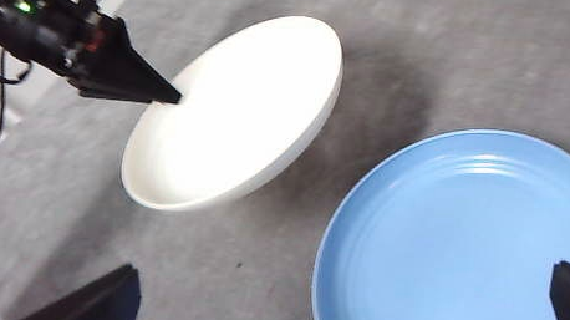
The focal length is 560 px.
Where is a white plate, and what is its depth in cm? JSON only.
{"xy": [235, 112], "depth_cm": 47.8}
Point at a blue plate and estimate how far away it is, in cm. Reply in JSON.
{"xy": [472, 279], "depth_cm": 35.8}
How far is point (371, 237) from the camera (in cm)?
40.4
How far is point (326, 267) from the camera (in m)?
0.391
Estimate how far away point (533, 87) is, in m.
0.427
